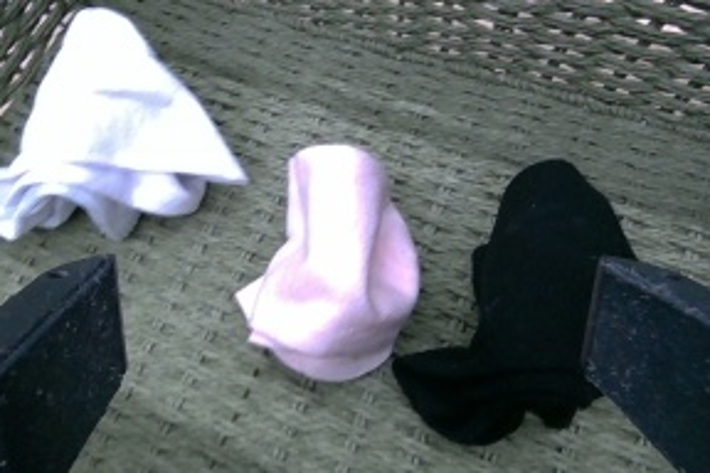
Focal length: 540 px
How far does the black sock at (538,294) lie from the point of view of this shot? In m, please. Number only.
0.173
Point to a white sock.
(107,129)
Locate the pink sock and estimate the distance from the camera (m).
(336,267), 0.190 meters
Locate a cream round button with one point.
Not in this picture.
